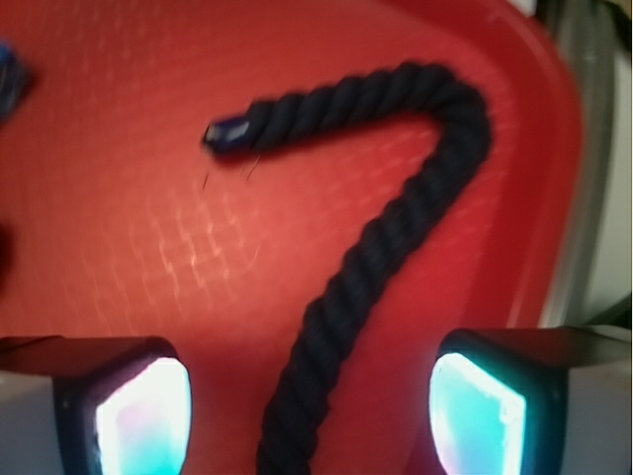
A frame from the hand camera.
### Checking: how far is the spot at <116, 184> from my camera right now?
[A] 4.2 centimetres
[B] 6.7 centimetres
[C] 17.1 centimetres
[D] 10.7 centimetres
D

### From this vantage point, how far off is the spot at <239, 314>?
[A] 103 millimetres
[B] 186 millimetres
A

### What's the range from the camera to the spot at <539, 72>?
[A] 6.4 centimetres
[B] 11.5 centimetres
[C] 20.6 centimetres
B

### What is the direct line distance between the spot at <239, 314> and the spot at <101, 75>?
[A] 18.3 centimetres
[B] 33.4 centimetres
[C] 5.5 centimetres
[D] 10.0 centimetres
D

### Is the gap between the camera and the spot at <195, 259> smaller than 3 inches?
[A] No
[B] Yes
A

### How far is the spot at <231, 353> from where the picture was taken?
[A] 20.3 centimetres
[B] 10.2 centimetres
B

